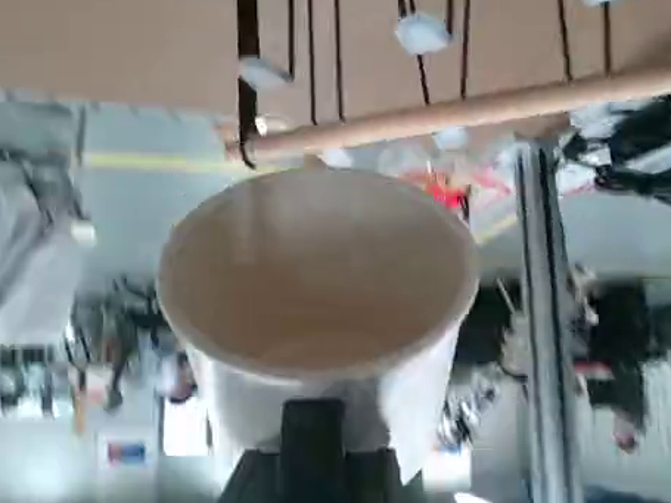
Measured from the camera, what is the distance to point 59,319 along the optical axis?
1527 mm

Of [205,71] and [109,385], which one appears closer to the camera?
[205,71]

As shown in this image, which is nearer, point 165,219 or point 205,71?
point 205,71

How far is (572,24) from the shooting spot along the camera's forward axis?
1.601ft

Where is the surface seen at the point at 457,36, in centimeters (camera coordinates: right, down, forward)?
(10.6, -18.5, 50.4)

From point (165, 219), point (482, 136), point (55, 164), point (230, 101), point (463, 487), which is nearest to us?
point (230, 101)

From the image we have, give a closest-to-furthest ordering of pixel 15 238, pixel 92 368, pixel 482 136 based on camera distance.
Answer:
pixel 482 136, pixel 15 238, pixel 92 368

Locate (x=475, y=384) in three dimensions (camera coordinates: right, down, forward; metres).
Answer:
(1.378, 1.308, 5.478)

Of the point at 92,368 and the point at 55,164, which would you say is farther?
the point at 92,368

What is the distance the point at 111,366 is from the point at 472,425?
11.192 feet

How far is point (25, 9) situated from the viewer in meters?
0.467

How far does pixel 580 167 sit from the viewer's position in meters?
0.722

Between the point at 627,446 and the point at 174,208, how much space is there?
4962 millimetres

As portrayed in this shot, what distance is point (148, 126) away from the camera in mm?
2641

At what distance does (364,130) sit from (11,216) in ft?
4.451

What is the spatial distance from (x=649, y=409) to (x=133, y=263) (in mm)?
5090

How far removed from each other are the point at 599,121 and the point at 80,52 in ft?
1.749

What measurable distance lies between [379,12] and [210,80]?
18.5cm

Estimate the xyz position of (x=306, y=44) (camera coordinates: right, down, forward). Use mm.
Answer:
(-25, -179, 514)

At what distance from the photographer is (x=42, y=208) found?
1.411m

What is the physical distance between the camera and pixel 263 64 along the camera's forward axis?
26.4cm

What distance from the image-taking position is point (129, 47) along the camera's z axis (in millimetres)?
515

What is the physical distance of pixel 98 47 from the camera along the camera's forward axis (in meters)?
0.515
